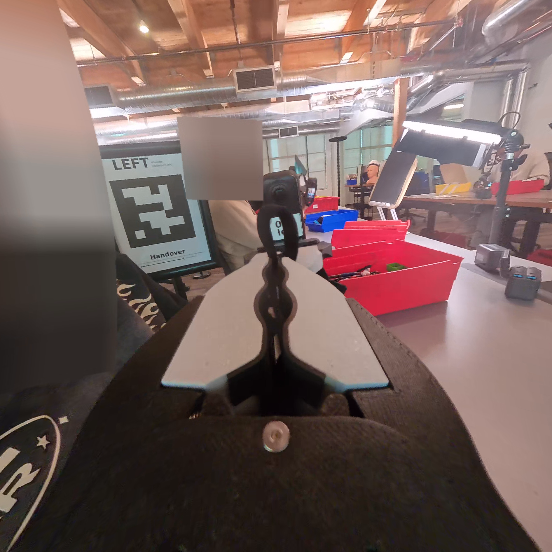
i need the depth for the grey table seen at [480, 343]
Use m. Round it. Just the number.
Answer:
0.40
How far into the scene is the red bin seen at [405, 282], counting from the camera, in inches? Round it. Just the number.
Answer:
19
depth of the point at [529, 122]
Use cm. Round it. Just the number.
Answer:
408
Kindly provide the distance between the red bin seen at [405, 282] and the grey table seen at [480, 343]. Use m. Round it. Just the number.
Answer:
0.15
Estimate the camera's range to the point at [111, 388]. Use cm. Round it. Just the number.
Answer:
6
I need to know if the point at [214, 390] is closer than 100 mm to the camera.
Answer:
Yes
